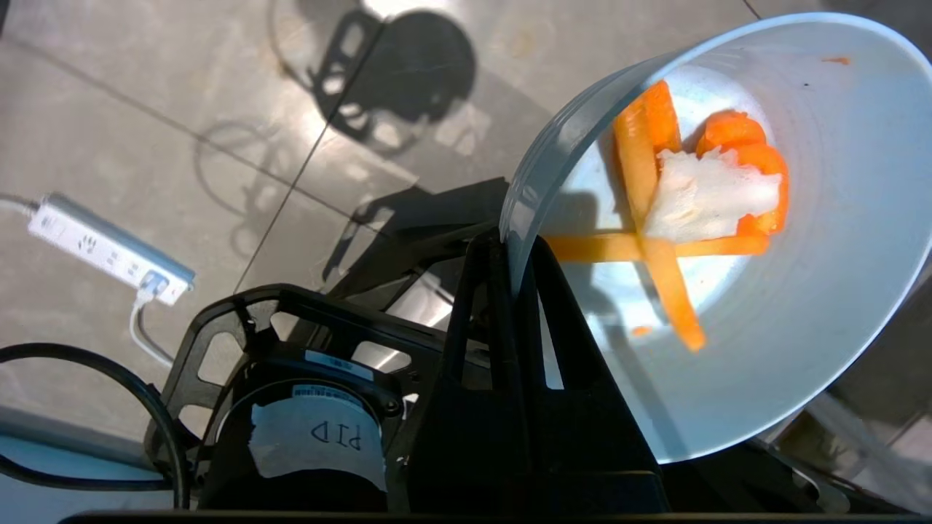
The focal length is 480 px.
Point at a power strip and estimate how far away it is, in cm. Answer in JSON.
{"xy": [66, 224], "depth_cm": 67.3}
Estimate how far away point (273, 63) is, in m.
0.642
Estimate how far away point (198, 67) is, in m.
0.629
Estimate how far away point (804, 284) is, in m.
0.120
